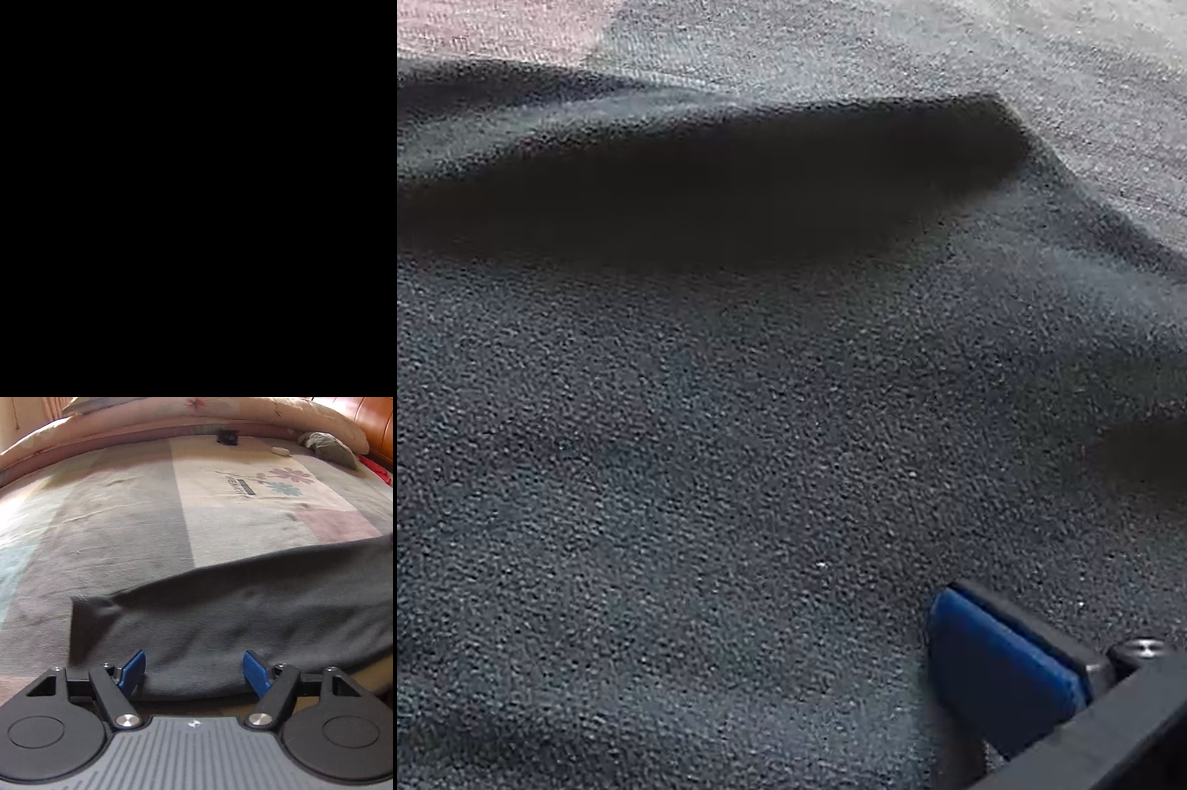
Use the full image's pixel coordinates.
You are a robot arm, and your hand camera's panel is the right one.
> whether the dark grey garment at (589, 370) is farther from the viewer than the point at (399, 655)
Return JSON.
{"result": true}
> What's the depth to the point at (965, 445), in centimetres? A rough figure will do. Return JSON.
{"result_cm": 17}
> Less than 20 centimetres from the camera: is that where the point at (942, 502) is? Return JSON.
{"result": true}
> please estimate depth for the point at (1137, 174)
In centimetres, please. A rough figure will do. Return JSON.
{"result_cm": 24}
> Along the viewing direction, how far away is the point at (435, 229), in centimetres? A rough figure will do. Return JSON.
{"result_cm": 18}
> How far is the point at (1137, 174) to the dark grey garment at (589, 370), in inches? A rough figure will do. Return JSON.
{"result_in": 6}
